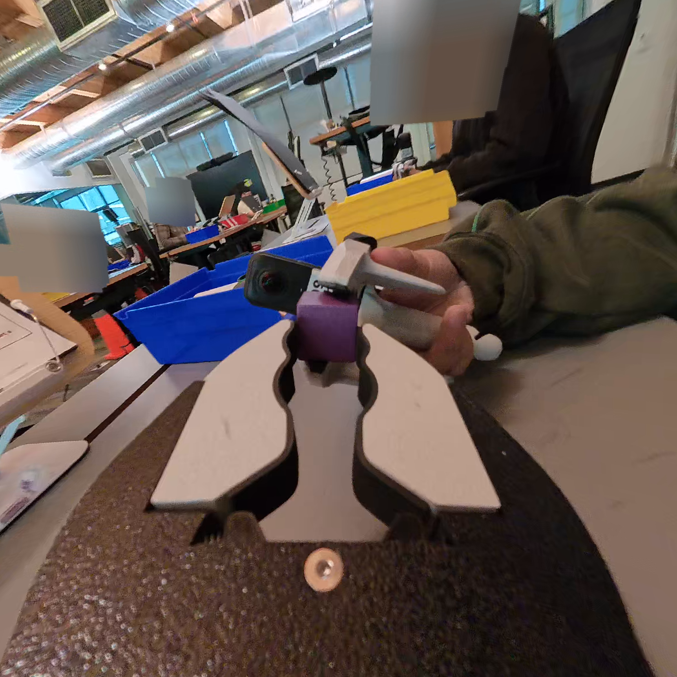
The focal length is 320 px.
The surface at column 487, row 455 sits 7.2 cm from the camera.
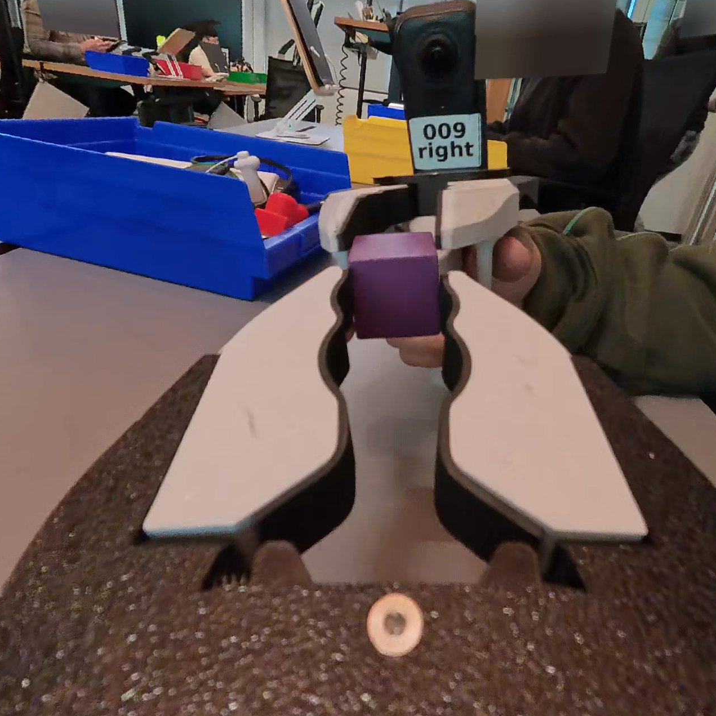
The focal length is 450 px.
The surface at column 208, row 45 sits 404.9 cm from the camera.
